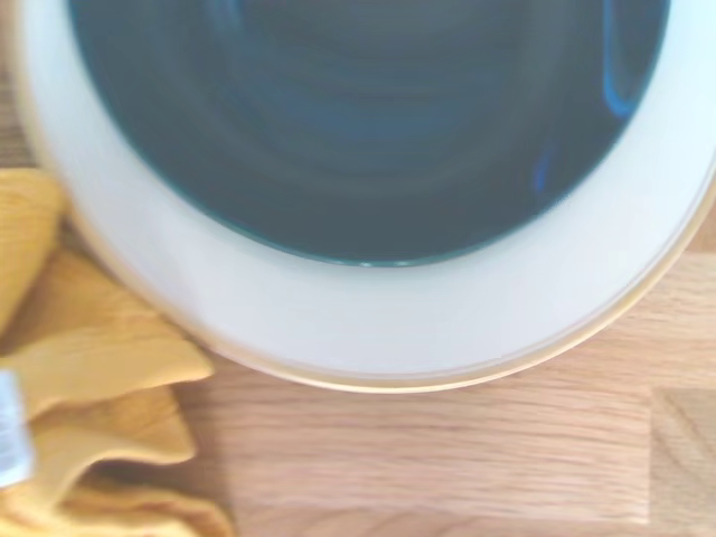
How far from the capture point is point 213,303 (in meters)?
0.23

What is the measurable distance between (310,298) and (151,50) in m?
0.11

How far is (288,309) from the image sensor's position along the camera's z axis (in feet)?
0.78

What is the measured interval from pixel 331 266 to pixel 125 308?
0.234 ft

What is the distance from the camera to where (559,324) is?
24.2cm

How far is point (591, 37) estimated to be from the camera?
25.0 centimetres

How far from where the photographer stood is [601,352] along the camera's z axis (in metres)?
0.26

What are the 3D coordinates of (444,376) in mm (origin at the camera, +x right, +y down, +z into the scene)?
(28, 38, 242)

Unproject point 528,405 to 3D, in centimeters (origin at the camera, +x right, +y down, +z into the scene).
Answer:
(6.1, 5.1, 25.6)

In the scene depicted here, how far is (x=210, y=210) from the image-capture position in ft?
0.79

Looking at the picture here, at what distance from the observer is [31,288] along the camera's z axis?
21.6 cm

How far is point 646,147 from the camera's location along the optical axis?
245 millimetres

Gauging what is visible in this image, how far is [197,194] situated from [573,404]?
6.32 inches

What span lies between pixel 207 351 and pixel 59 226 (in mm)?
67
